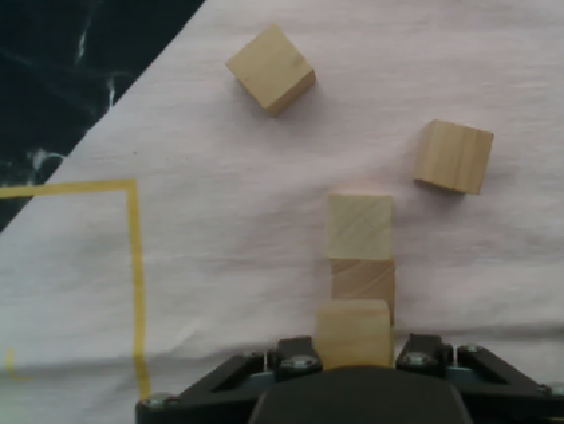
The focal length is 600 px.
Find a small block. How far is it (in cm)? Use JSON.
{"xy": [363, 278], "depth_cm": 27.9}
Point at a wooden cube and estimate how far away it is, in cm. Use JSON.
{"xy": [358, 211], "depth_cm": 28.0}
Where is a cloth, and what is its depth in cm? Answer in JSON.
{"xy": [519, 39], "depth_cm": 31.2}
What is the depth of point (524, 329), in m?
0.307
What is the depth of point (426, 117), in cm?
31.0
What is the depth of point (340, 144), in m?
0.309
